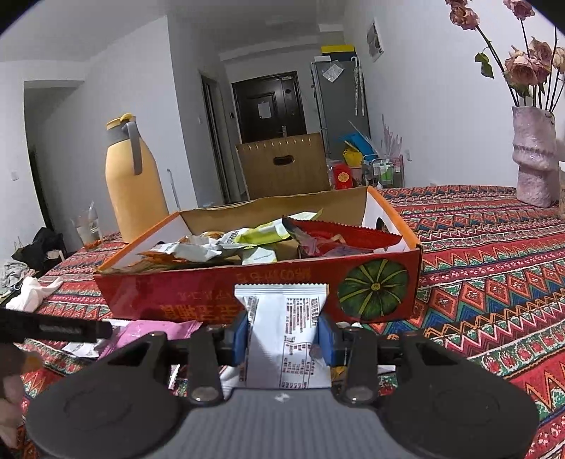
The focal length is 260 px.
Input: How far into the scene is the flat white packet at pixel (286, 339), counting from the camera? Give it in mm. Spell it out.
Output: one hundred twenty-one millimetres
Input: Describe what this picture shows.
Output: A black gripper holds a small white packet in front of a red cardboard box filled with assorted packets, on a table covered with a colourful patterned cloth.
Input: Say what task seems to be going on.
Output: Moving packets into or out of a box
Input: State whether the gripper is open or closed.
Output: Closed on a white packet
